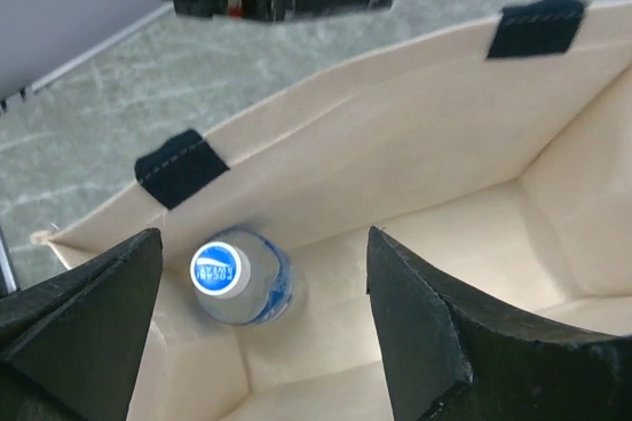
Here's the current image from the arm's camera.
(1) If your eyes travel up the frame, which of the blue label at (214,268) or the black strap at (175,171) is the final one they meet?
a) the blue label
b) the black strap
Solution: b)
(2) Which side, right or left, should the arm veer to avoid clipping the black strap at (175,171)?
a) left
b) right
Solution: b)
